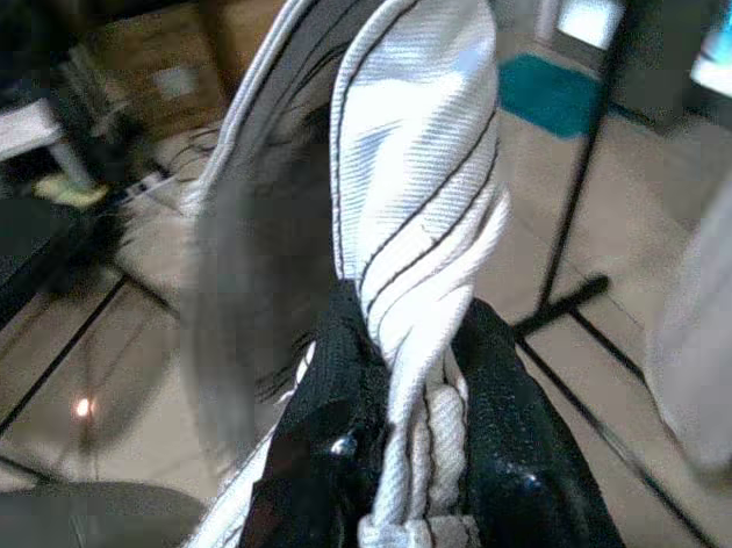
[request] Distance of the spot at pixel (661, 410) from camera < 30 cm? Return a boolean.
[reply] false
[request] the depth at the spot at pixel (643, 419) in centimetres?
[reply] 87.0 cm, roughly.
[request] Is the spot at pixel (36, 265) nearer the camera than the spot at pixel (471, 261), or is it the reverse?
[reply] The closer one is the spot at pixel (471, 261).
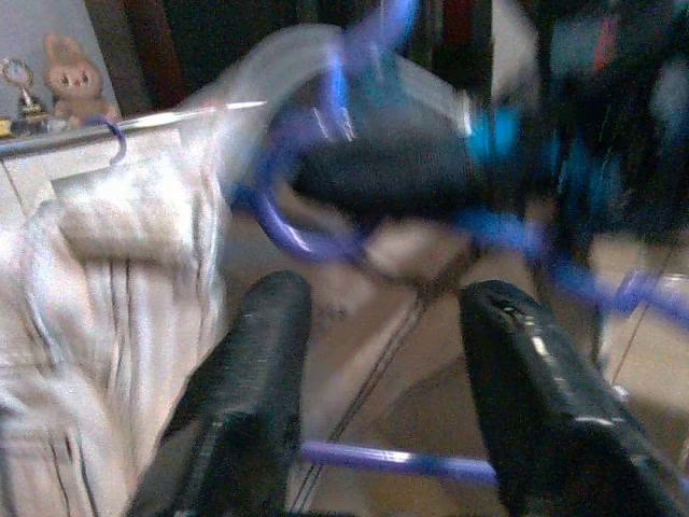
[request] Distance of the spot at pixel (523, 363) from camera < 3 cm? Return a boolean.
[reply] false
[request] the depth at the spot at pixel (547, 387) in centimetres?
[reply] 6.4 cm, roughly.
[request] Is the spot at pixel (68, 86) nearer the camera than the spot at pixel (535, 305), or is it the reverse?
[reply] The closer one is the spot at pixel (535, 305).
